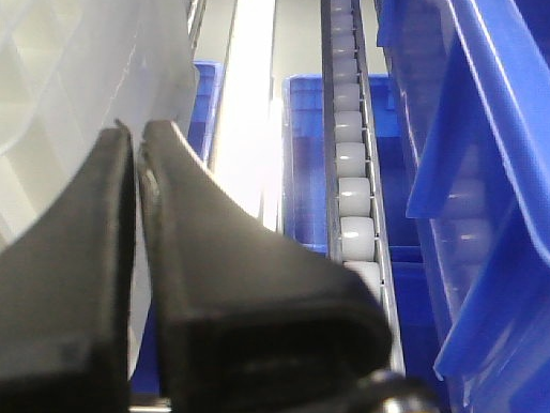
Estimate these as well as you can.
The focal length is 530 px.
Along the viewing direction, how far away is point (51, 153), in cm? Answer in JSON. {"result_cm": 19.1}
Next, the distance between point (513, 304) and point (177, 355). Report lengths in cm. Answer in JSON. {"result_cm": 17.2}
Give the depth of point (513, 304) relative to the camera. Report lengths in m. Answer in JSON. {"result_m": 0.198}
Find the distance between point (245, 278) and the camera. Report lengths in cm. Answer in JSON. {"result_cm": 6.2}
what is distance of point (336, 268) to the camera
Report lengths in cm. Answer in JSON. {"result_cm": 6.6}
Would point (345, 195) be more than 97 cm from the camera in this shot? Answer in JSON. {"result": false}
